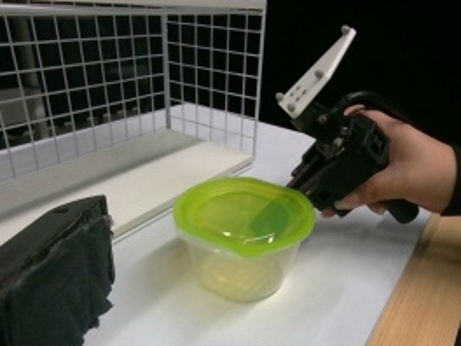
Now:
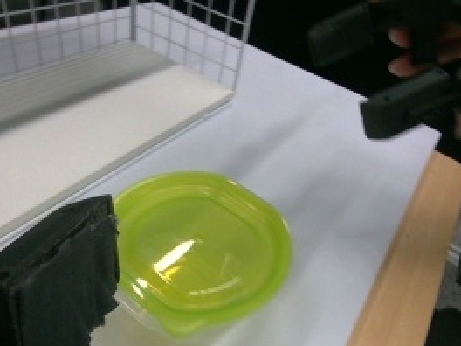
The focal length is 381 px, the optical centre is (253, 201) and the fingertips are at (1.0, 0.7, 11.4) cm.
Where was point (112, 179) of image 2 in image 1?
[150, 226]
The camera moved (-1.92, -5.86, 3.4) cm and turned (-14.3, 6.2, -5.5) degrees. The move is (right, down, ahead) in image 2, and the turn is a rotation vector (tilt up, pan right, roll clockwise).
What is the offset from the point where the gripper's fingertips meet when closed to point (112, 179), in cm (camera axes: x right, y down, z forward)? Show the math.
Match in image 1: (150, 226)
Lens distortion: small
Without the rotation = (150, 226) rotated by (14.3, -6.2, 5.5) degrees = (104, 117)
Disparity in y = 117 − 179 = -62 px
Pixels from centre = 117 − 201 = -84 px
Depth = (focal length × move down − pixels from centre × move ahead) / disparity = (381 × (-5.86) − (-84) × 3.4) / (-62) = (-2232.66 − (-285.6)) / (-62) = -1947.06 / (-62) = 31.4 cm
Right of the camera = (x − centre x) × depth / focal length = (112 − 253) × 31.4 / 381 = -11.6 cm
Down from the camera = (y − centre y) × depth / focal length = (179 − 201) × 31.4 / 381 = -1.8 cm
From the fingertips = (right, down, depth) − fingertips = (-11.6, -1.8, 31.4) − (1.0, 0.7, 11.4) = (-12.6, -2.5, 20.0) cm
Between the fingers? no
